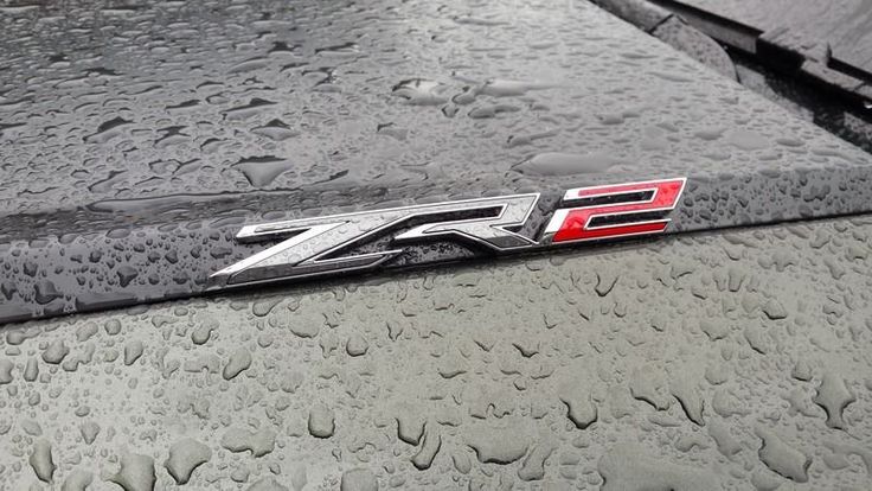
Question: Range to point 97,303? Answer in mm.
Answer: 453

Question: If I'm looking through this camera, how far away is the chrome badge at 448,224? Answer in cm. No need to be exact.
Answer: 48

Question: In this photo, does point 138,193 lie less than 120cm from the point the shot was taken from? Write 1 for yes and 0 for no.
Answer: 1

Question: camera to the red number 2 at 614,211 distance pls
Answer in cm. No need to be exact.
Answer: 50

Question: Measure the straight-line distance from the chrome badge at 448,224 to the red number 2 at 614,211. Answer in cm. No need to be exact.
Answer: 7

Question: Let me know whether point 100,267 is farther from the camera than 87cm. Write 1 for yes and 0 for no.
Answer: 0

